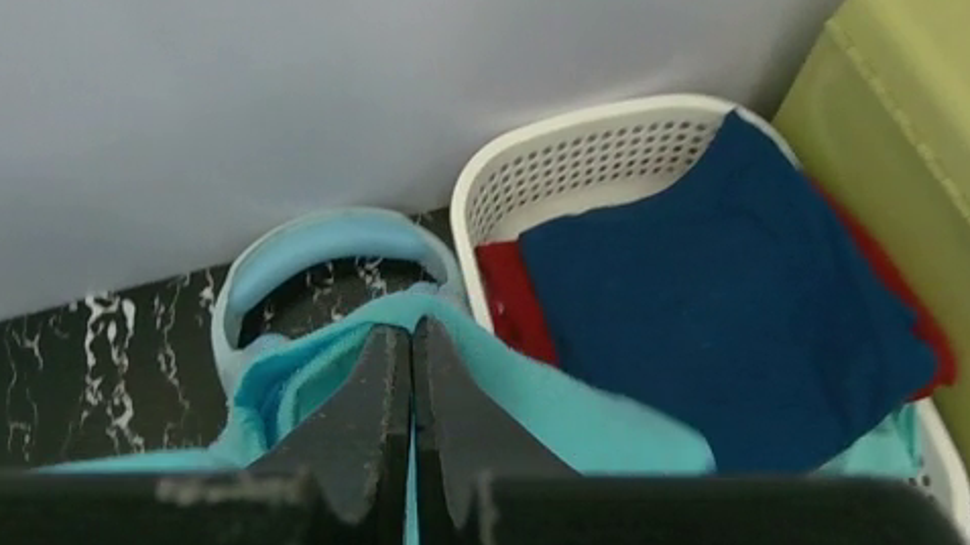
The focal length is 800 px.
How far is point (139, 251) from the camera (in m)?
0.596
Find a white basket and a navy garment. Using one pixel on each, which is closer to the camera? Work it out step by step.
White basket: at (600, 155), depth ≈ 60.3 cm
Navy garment: at (718, 301), depth ≈ 50.3 cm
Depths: 50.3 < 60.3
Closer: navy garment
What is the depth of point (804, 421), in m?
0.463
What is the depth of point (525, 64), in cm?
51.8
